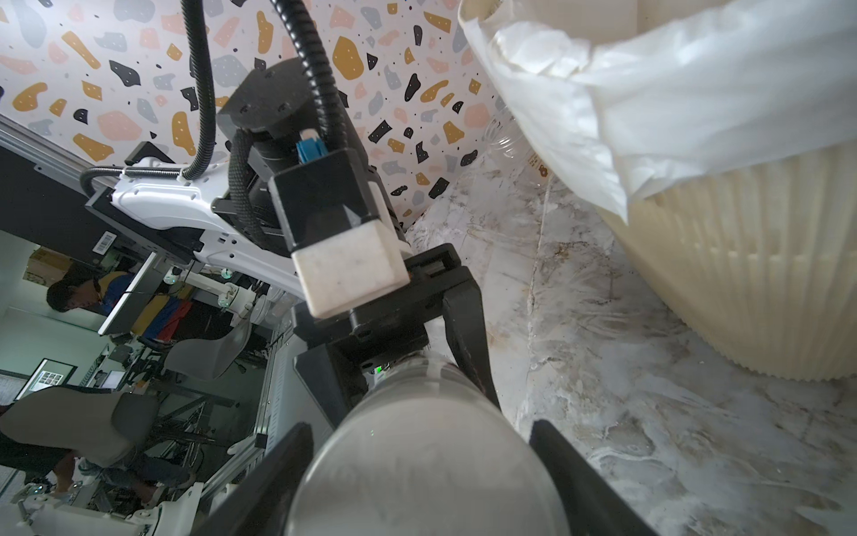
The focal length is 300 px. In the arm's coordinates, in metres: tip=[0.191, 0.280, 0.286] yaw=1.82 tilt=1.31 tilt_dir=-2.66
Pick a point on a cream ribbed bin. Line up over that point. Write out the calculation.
Cream ribbed bin: at (739, 244)
Where the gripper would land: (642, 519)
Gap right in the image ≈ 0.109 m
Gap up in the image ≈ 0.058 m
Image right, in the arm's axes = (cos(yaw), sin(yaw)) = (cos(1.82), sin(1.82)) = (-0.247, 0.969)
Image up, in the arm's axes = (-sin(yaw), cos(yaw)) = (-0.969, -0.247)
Move = gap right * image right + gap up * image up = 0.109 * (-0.247, 0.969) + 0.058 * (-0.969, -0.247) = (-0.083, 0.091) m
New position = tip + move = (0.191, 0.280) + (-0.083, 0.091) = (0.108, 0.371) m
Length of the move = sqrt((-0.083)^2 + 0.091^2) = 0.123 m
Lined up before the move (within 0.02 m)? 0.123 >= 0.02, so no
